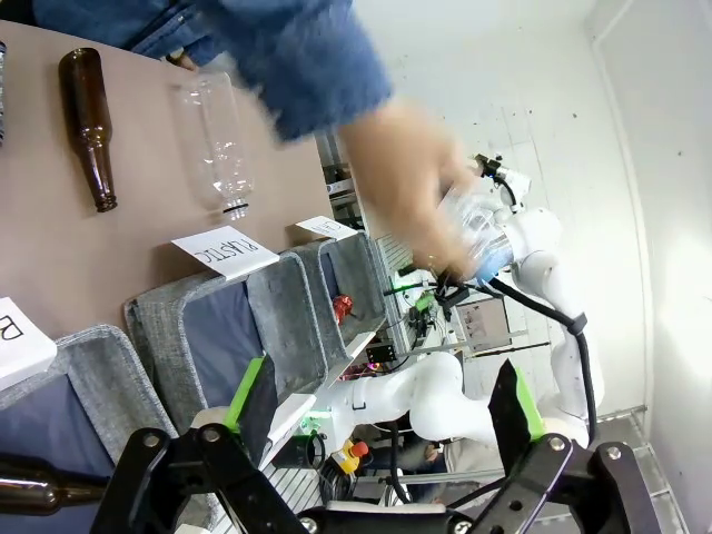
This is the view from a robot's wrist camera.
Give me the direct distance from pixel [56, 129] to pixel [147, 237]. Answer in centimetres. 17.8 centimetres
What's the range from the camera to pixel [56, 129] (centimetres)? 33.0 centimetres
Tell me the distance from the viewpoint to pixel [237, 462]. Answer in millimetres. 88 millimetres
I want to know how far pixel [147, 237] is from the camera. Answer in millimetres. 458 millimetres
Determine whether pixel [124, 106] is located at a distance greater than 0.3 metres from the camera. Yep
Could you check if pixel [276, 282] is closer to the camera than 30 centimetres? Nope
